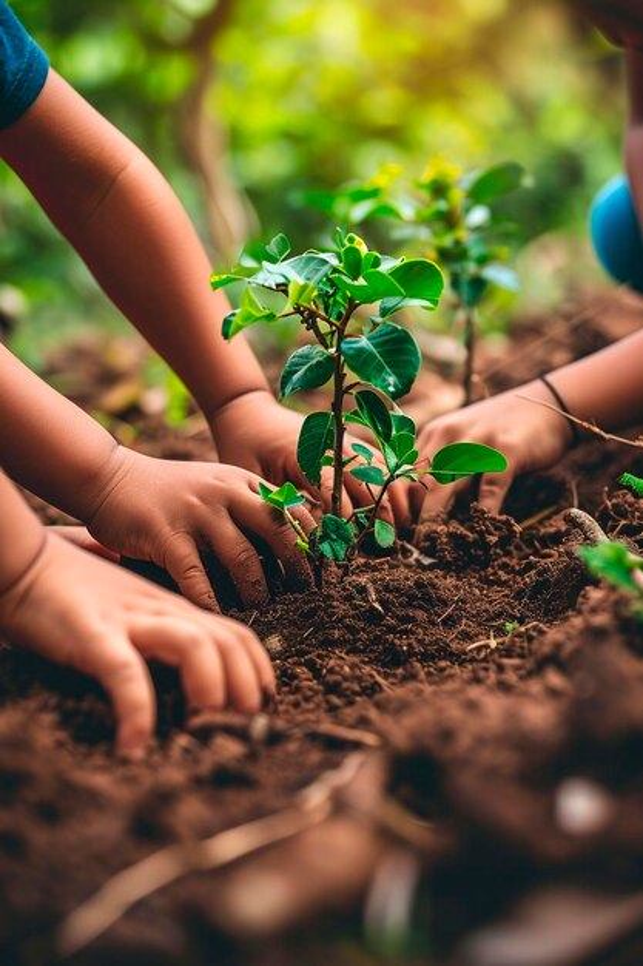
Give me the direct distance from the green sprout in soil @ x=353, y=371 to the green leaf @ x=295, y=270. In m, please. 0.054m
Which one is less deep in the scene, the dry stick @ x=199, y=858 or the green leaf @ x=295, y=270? The dry stick
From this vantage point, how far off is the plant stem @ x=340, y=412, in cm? 68.2cm
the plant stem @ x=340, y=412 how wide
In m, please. 0.006m
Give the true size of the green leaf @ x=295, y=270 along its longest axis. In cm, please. 4.1cm
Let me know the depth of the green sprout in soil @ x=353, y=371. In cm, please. 63.5cm
